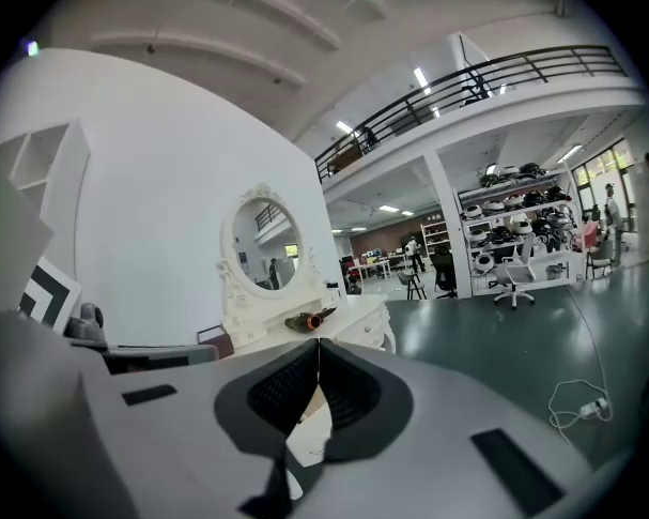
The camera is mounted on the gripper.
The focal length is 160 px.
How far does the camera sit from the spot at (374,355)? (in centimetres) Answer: Somewhere near 8.2 cm.
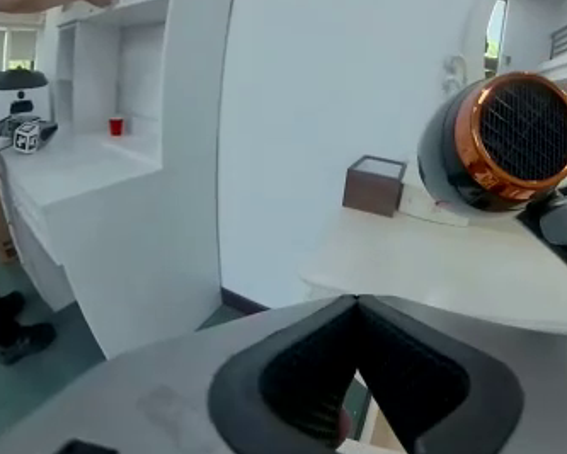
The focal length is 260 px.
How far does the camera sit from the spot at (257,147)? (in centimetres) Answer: Somewhere near 87.1 cm.
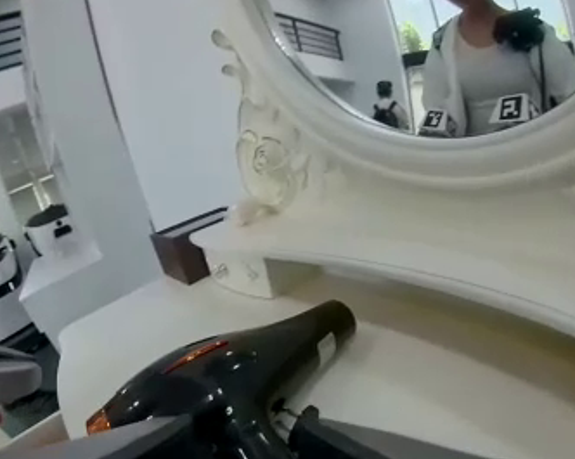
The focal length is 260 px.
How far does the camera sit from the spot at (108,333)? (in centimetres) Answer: Somewhere near 33.7 cm.
